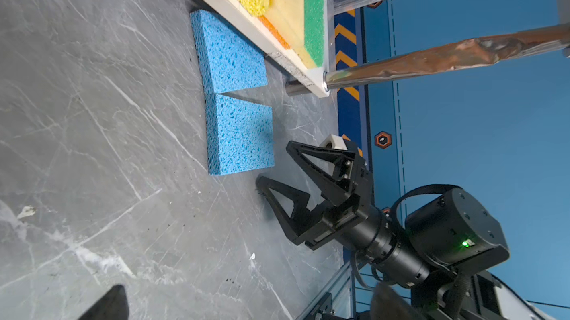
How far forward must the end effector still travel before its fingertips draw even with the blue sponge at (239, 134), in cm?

21.2cm

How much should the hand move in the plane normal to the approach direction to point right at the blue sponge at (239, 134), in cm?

0.9cm left / 3.6cm down

